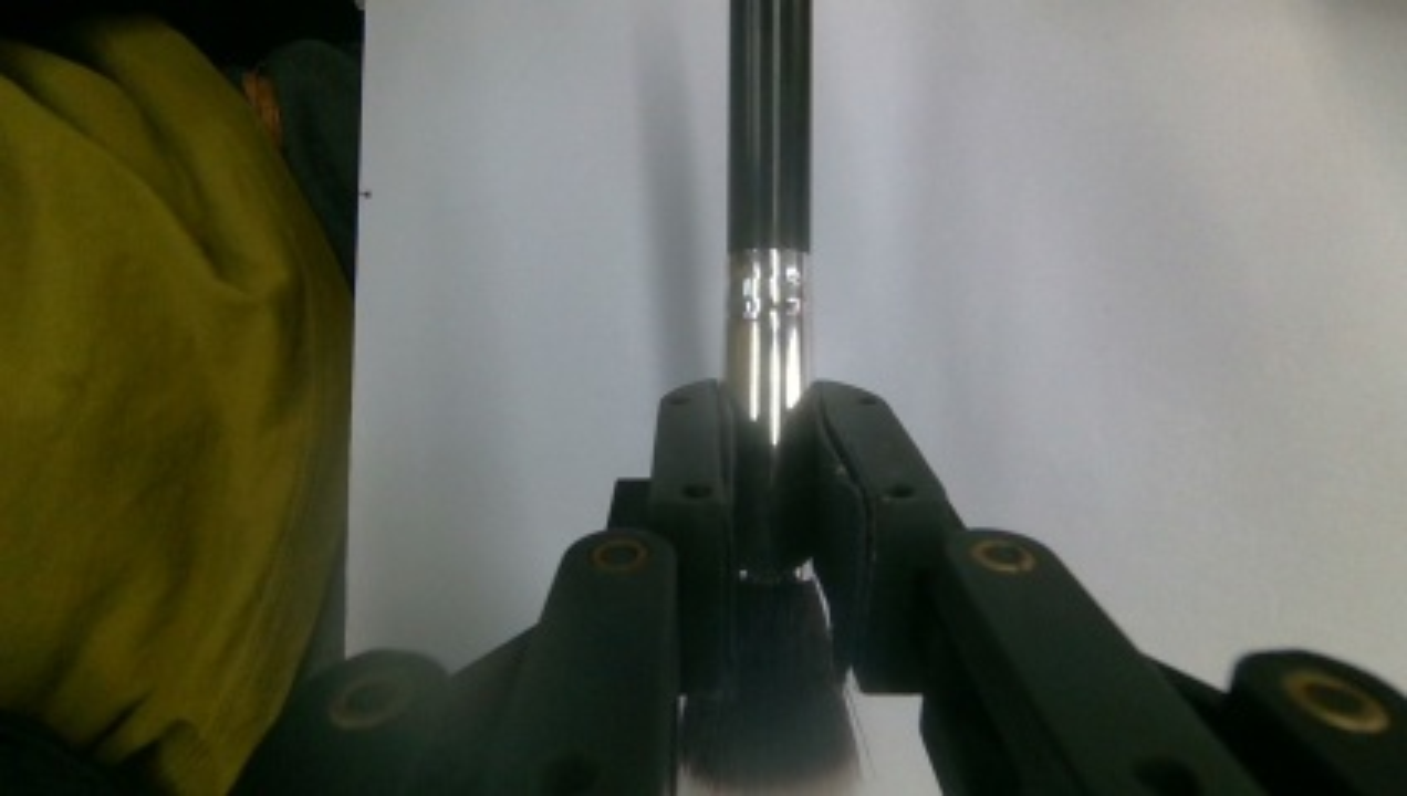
**Can you estimate how long the silver ferrule seen at (768, 303) is, in cm?**
2.2 cm

**Which has the larger distance to the camera, the silver ferrule seen at (768, 303) or the yellow-green garment seen at (177, 300)?**
The yellow-green garment

**What's the as-the-crow-flies distance from the silver ferrule seen at (768, 303) to the yellow-green garment seen at (177, 300), in cm?**
24.5 cm

